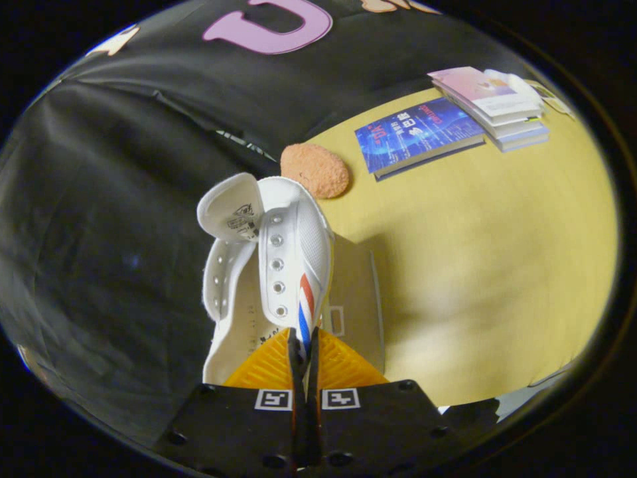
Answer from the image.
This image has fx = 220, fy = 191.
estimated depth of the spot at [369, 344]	0.28 meters
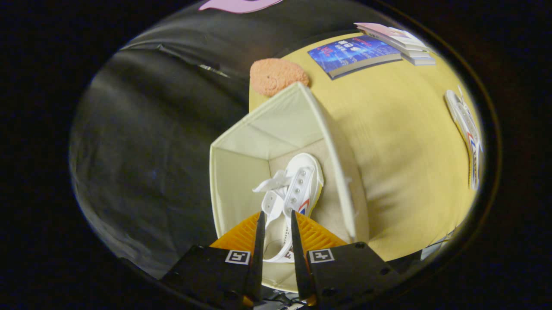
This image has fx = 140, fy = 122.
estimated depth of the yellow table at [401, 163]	0.18 meters
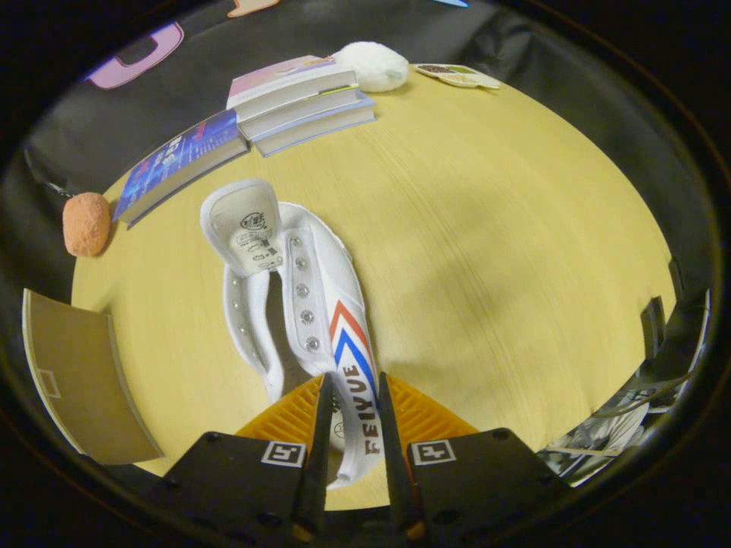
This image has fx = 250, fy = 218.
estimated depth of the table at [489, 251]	0.19 meters
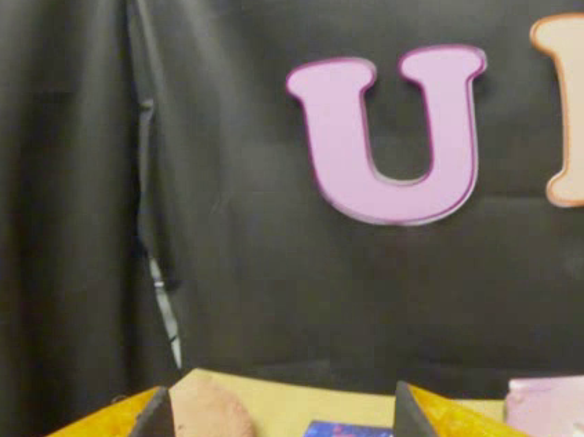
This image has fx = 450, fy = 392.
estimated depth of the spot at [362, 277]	0.75 meters
